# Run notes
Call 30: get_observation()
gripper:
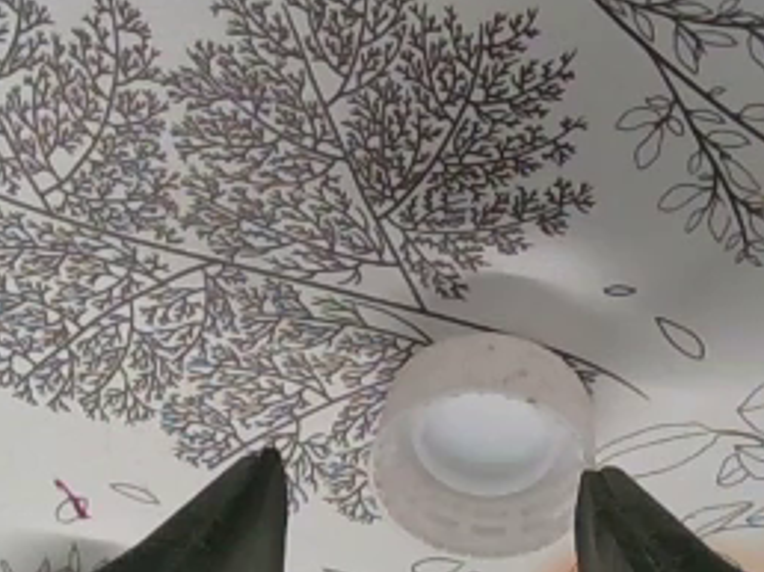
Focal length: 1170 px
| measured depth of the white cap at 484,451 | 16.2 centimeters |
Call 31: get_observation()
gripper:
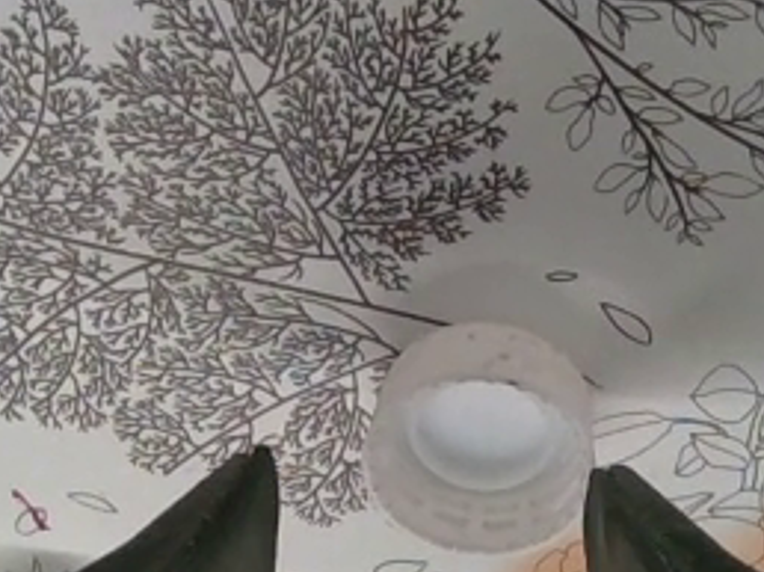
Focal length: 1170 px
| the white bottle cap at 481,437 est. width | 3.1 centimeters |
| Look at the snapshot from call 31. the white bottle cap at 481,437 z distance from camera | 15.8 centimeters |
